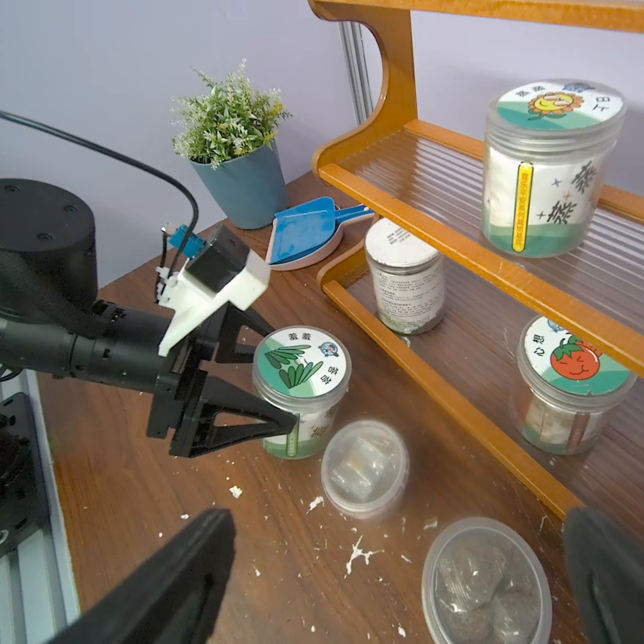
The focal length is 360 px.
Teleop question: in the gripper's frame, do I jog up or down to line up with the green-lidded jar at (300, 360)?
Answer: Shift down.
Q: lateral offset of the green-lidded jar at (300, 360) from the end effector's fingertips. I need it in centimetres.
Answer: 6.8 cm left.
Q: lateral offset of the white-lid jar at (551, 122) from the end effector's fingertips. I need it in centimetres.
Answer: 10.5 cm right.
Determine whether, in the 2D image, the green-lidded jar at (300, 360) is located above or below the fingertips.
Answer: In the 2D image, the green-lidded jar at (300, 360) is above the fingertips.
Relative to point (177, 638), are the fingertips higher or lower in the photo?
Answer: The fingertips are higher in the photo.
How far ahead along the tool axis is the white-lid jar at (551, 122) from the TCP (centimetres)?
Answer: Around 18.6 cm forward.
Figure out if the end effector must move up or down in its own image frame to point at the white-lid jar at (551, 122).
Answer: Up, in the camera frame.
